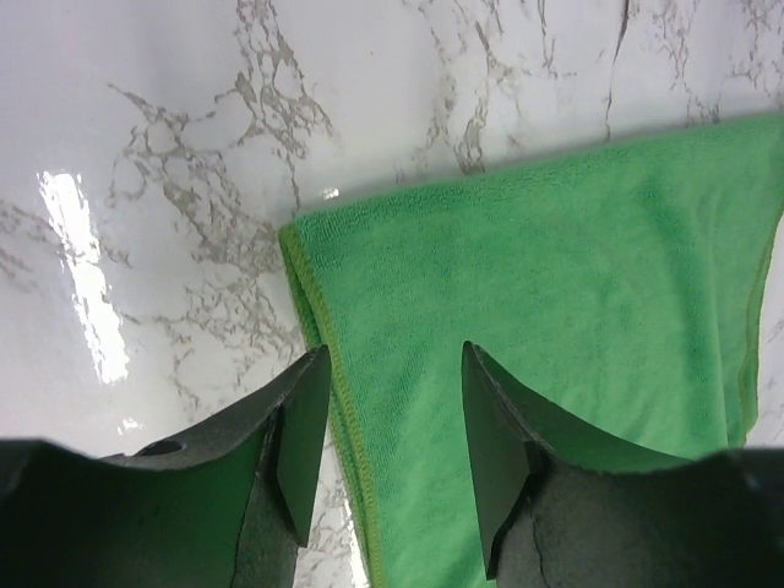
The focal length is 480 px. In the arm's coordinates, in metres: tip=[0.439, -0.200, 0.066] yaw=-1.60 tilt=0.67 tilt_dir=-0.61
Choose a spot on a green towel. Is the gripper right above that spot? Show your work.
Green towel: at (605, 268)
Where the gripper would land: (344, 304)
Gap right in the image ~ 0.137 m
Gap up in the image ~ -0.001 m
Image right, in the arm's axes = (cos(yaw), sin(yaw)) = (cos(-1.60), sin(-1.60)) = (-0.029, -1.000)
Image up, in the arm's axes = (-sin(yaw), cos(yaw)) = (1.000, -0.029)
Move = gap right * image right + gap up * image up = 0.137 * (-0.029, -1.000) + (-0.001) * (1.000, -0.029) = (-0.005, -0.137) m
Target = tip + move = (0.439, -0.200) + (-0.005, -0.137) = (0.434, -0.337) m
Distance to move = sqrt((-0.005)**2 + (-0.137)**2) = 0.137 m
Lined up (within 0.02 m)? 0.137 >= 0.02, so no
